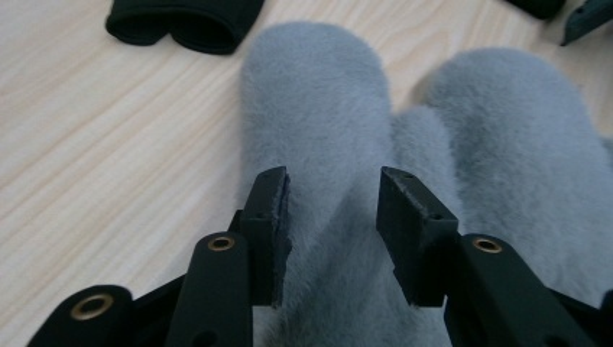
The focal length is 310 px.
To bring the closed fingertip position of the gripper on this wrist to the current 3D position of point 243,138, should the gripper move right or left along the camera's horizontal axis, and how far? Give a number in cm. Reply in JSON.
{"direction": "left", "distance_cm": 4.1}

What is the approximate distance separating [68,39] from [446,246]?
23.5 centimetres

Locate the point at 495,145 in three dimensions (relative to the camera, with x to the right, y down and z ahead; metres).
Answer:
(0.086, -0.013, 0.143)

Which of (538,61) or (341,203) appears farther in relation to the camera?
(538,61)

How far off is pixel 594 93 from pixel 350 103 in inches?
6.33

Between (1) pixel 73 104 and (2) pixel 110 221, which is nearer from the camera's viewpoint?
(2) pixel 110 221

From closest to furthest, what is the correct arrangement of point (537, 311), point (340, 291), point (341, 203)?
point (537, 311) < point (340, 291) < point (341, 203)

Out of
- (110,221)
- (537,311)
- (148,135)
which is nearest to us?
(537,311)

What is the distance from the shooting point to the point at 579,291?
3.78 inches

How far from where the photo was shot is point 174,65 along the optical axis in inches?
7.32

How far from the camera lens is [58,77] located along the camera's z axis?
178 millimetres

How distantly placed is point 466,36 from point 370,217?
0.530 ft

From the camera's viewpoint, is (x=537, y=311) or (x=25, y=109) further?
(x=25, y=109)

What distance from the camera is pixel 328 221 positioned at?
11.5 cm

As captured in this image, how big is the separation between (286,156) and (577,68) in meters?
0.20

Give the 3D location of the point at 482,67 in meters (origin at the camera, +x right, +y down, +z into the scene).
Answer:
(0.091, -0.055, 0.162)

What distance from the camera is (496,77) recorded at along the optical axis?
0.16m

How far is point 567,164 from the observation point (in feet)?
0.44

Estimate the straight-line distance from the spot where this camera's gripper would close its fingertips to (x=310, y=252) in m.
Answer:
0.02

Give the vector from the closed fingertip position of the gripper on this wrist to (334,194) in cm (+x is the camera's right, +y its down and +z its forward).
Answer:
(0.1, 0.1, 1.0)

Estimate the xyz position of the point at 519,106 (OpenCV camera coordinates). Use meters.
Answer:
(0.101, -0.032, 0.147)

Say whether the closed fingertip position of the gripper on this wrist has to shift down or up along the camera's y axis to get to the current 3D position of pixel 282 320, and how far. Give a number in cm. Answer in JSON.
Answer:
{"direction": "down", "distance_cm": 3.8}

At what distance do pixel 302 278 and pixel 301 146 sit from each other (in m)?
0.06

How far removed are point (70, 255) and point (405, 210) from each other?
144mm

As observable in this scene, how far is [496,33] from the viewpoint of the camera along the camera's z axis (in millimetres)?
212

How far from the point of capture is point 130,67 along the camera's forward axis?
0.18 metres

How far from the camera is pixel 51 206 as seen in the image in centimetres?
14.6
